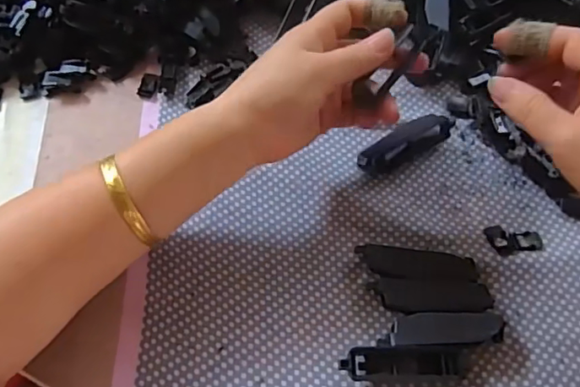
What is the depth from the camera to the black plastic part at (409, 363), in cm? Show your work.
Edges: (338, 365), (464, 360)
Real size across the line of sight ≈ 7.3 cm
Apparent size = √((464 - 338)² + (365 - 360)²) = 126 px
Focal length ≈ 530 px
Distance from the camera = focal length × real size / apparent size = 530 × 7.3 / 126 = 30.7 cm
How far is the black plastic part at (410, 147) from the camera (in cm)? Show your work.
Edges: (360, 169), (451, 118)
Real size across the line of sight ≈ 7.3 cm
Apparent size = √((451 - 360)² + (169 - 118)²) = 104 px
Distance from the camera = focal length × real size / apparent size = 530 × 7.3 / 104 = 37.2 cm
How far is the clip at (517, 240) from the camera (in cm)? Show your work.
Edges: (484, 235), (543, 246)
Real size across the line of sight ≈ 4.0 cm
Apparent size = √((543 - 484)² + (246 - 235)²) = 60 px
Distance from the camera = focal length × real size / apparent size = 530 × 4.0 / 60 = 35.3 cm
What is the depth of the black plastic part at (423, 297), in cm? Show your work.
Edges: (376, 294), (492, 300)
Real size across the line of sight ≈ 7.2 cm
Apparent size = √((492 - 376)² + (300 - 294)²) = 116 px
Distance from the camera = focal length × real size / apparent size = 530 × 7.2 / 116 = 32.9 cm
